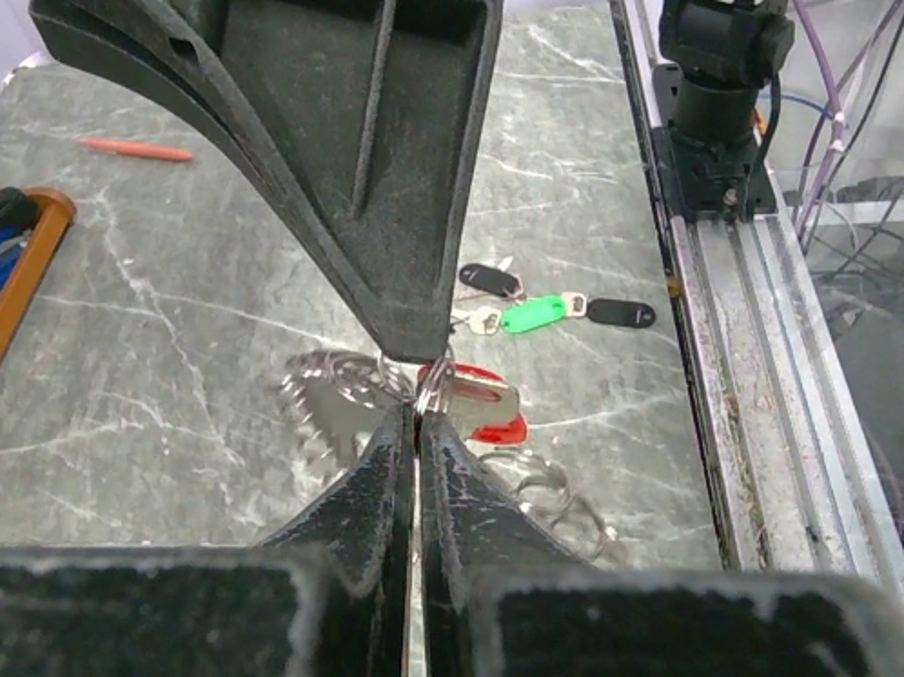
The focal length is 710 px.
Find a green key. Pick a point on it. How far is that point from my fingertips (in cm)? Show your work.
Where the fingertips would meet: pixel (435, 432), depth ≈ 14.9 cm
Green key: pixel (541, 311), depth ≈ 52.4 cm
Ahead = object depth - fingertip depth = 52.4 - 14.9 = 37.5 cm
Right of the fingertips ≈ 8.2 cm
Down from the fingertips ≈ -4.2 cm
Straight-line distance = √(ahead² + right² + down²) = √(37.5² + 8.2² + (-4.2)²) = 38.6 cm
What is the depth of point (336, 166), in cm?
15.1
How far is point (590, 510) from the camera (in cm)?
43.5
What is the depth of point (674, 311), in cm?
52.6
